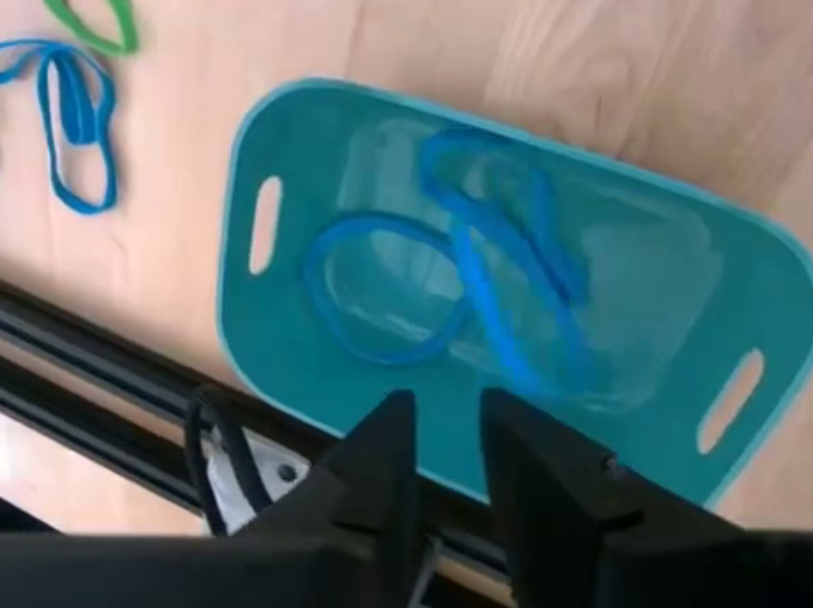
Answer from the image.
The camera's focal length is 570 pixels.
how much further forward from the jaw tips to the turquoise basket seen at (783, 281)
~3.1 centimeters
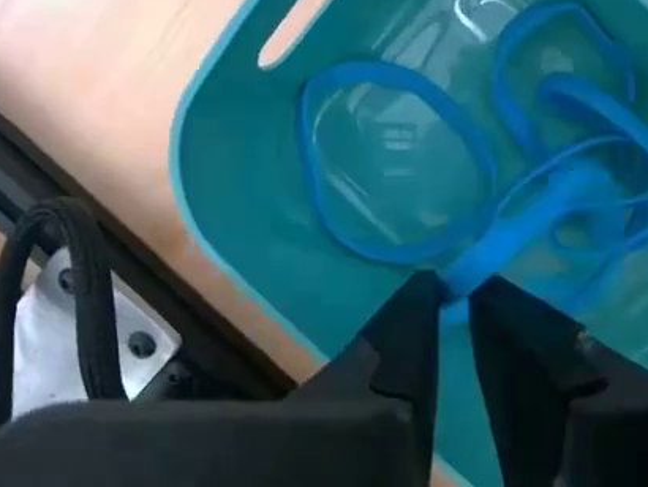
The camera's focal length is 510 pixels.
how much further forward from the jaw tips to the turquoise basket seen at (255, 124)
~3.0 centimeters
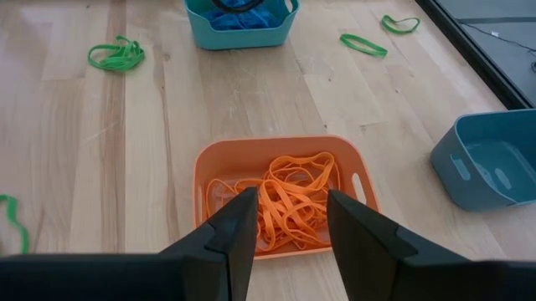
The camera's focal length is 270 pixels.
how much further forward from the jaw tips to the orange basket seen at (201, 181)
~12.0 centimeters
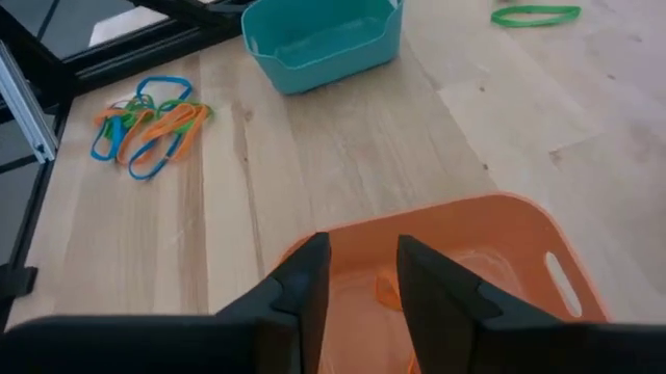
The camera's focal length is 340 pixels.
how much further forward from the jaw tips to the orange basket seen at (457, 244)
~9.8 centimeters
